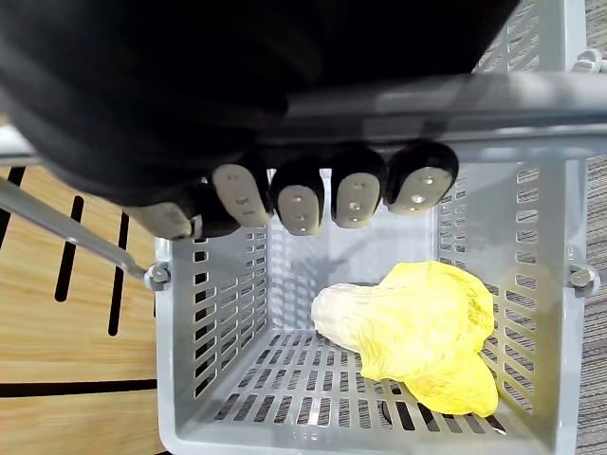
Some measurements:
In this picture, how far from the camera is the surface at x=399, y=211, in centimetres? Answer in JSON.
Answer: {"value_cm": 9}
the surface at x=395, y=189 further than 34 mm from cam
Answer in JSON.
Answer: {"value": true}
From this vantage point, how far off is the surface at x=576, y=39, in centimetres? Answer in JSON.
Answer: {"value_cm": 14}
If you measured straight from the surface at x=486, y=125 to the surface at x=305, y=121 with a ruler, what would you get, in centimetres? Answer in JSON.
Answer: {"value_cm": 4}
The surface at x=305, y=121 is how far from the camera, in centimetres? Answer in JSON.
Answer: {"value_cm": 7}
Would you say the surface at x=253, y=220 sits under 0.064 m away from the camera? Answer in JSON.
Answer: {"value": false}
